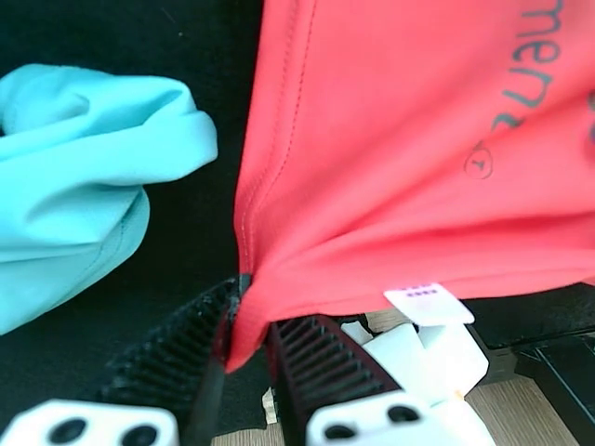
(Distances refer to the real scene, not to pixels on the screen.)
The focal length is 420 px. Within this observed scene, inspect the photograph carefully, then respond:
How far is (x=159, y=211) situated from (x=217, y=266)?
0.131ft

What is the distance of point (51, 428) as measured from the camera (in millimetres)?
69

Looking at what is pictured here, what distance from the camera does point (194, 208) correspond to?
0.656ft

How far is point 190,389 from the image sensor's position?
0.086 metres

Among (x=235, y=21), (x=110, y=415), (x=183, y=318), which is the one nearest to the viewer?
(x=110, y=415)

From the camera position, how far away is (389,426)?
74mm

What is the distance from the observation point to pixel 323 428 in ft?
0.244

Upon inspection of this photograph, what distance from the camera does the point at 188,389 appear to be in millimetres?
86

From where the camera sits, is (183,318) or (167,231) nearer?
(183,318)

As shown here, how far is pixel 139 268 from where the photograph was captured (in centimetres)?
21.5

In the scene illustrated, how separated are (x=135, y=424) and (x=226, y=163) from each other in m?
0.133

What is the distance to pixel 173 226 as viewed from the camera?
0.668ft

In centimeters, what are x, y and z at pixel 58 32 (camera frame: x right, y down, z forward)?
(-9.5, -7.6, 16.6)

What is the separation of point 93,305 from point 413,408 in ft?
0.645

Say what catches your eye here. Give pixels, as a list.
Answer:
- crumpled light-blue shirt (75, 186)
- wooden floor (521, 409)
- red shirt (390, 158)

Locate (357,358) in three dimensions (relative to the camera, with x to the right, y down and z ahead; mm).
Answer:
(13, 30, 95)

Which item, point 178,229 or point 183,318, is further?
point 178,229
